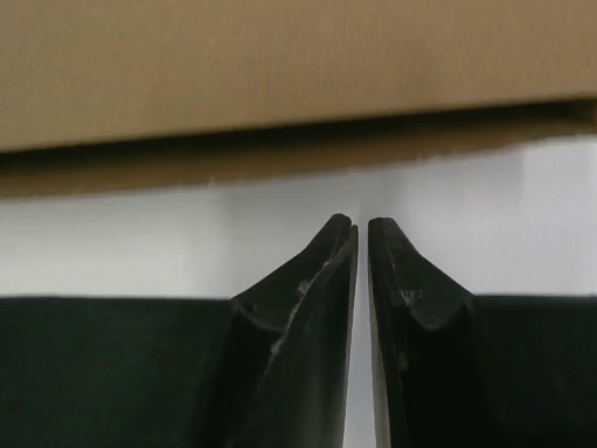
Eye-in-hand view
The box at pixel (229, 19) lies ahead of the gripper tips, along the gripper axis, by 0.011 metres.
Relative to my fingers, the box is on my left.
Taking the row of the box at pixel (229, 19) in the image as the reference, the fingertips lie below it.
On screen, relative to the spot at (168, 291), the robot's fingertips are higher.
